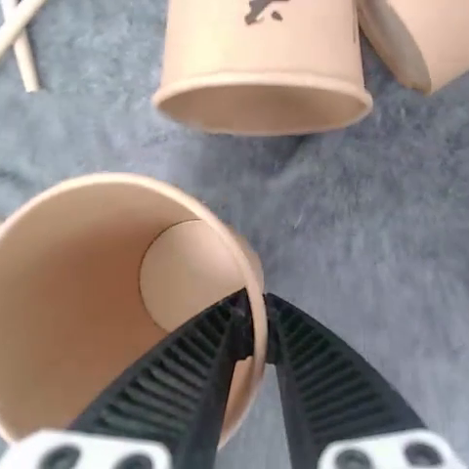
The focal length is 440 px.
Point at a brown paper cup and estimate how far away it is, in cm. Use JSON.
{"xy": [259, 67], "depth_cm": 12.5}
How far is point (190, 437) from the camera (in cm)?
8.1
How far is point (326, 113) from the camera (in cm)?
18.3
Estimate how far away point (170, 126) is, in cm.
19.2
